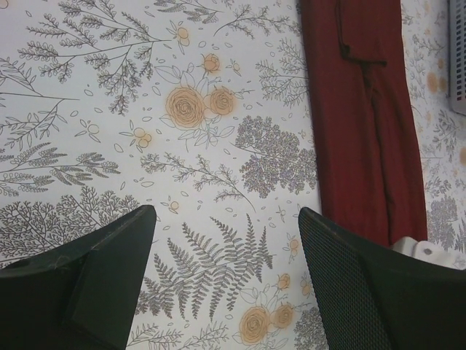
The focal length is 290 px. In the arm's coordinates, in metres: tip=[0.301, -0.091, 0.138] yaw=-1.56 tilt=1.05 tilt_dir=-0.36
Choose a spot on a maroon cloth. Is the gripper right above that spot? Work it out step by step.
Maroon cloth: at (369, 169)
Going straight down, the gripper lands at: (152, 205)
Gap right in the image ~ 0.303 m
Gap up in the image ~ 0.048 m
Image right, in the arm's axes = (cos(yaw), sin(yaw)) = (cos(-1.56), sin(-1.56)) = (0.011, -1.000)
Image up, in the arm's axes = (-sin(yaw), cos(yaw)) = (1.000, 0.011)
Move = gap right * image right + gap up * image up = 0.303 * (0.011, -1.000) + 0.048 * (1.000, 0.011) = (0.051, -0.302) m
Goal = tip + move = (0.301, -0.091) + (0.051, -0.302) = (0.352, -0.393) m
Distance to move = sqrt(0.051**2 + (-0.302)**2) = 0.306 m
Lined up (within 0.02 m)? 0.306 >= 0.02, so no
